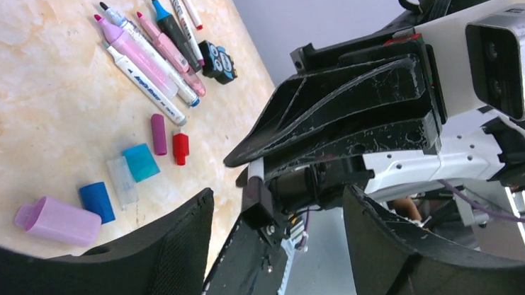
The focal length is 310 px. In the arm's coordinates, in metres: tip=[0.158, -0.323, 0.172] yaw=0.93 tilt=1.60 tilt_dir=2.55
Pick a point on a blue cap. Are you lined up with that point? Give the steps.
Blue cap: pixel (93, 192)
Spot straight below the gripper: (81, 262)
Error right in the picture ≈ -0.019 m (as if seen from straight overhead; perspective puts the point's pixel right of the landing spot)
Error up in the picture ≈ 0.043 m
Picture right, in the arm's axes = (cos(yaw), sin(yaw)) = (cos(0.93), sin(0.93)) = (0.598, 0.802)
Picture up, in the arm's axes = (-sin(yaw), cos(yaw)) = (-0.802, 0.598)
Move = error right · picture right + error up · picture up = -0.019 · (0.598, 0.802) + 0.043 · (-0.802, 0.598) = (-0.046, 0.010) m
Goal = tip + move = (0.158, -0.323) + (-0.046, 0.010) = (0.112, -0.313) m
Distance to move = √((-0.046)² + 0.010²) = 0.047 m
Lined up (within 0.02 m)? 0.047 ≥ 0.02, so no
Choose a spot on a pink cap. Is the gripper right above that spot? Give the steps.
Pink cap: pixel (51, 220)
Spot straight below the gripper: (81, 262)
Error right in the picture ≈ -0.037 m
Error up in the picture ≈ 0.009 m
Picture right, in the arm's axes = (cos(yaw), sin(yaw)) = (cos(0.93), sin(0.93)) = (0.598, 0.802)
Picture up, in the arm's axes = (-sin(yaw), cos(yaw)) = (-0.802, 0.598)
Move = error right · picture right + error up · picture up = -0.037 · (0.598, 0.802) + 0.009 · (-0.802, 0.598) = (-0.029, -0.024) m
Goal = tip + move = (0.158, -0.323) + (-0.029, -0.024) = (0.129, -0.347) m
Distance to move = √((-0.029)² + (-0.024)²) = 0.038 m
Lined up (within 0.02 m)? 0.038 ≥ 0.02, so no
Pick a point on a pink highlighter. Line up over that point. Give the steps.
Pink highlighter: pixel (117, 37)
Spot straight below the gripper: (81, 262)
Error right in the picture ≈ -0.069 m (as if seen from straight overhead; perspective puts the point's pixel right of the landing spot)
Error up in the picture ≈ 0.193 m
Picture right, in the arm's axes = (cos(yaw), sin(yaw)) = (cos(0.93), sin(0.93)) = (0.598, 0.802)
Picture up, in the arm's axes = (-sin(yaw), cos(yaw)) = (-0.802, 0.598)
Move = error right · picture right + error up · picture up = -0.069 · (0.598, 0.802) + 0.193 · (-0.802, 0.598) = (-0.196, 0.060) m
Goal = tip + move = (0.158, -0.323) + (-0.196, 0.060) = (-0.038, -0.263) m
Distance to move = √((-0.196)² + 0.060²) = 0.205 m
Lined up to begin with (within 0.02 m)? 0.205 ≥ 0.02, so no
